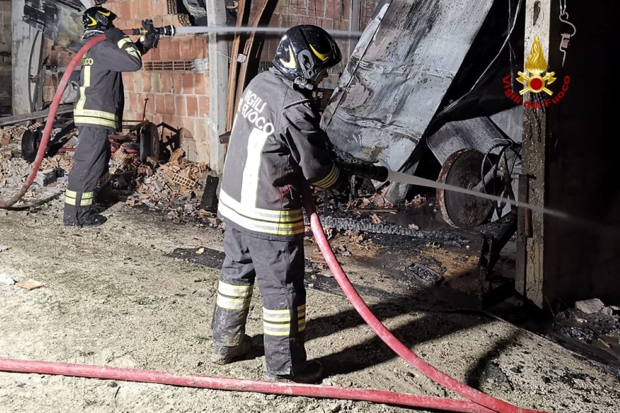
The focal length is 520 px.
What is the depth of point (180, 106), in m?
7.922
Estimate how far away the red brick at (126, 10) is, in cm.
837.5
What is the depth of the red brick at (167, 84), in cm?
808.6
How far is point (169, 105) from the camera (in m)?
8.125
